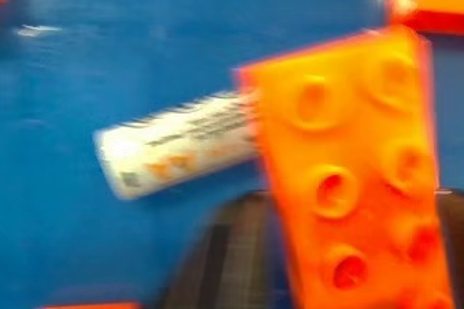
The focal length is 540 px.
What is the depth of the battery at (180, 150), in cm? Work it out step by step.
Physical span ≈ 1.6 cm
Endpoints: (167, 109), (190, 178)
Span in the image = √((190 − 167)² + (178 − 109)²) = 73 px
Distance from the camera = focal length × physical span ÷ span in the image = 540 × 1.6 ÷ 73 = 11.8 cm
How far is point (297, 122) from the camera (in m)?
0.10
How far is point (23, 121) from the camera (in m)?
0.12
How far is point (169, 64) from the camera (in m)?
0.13
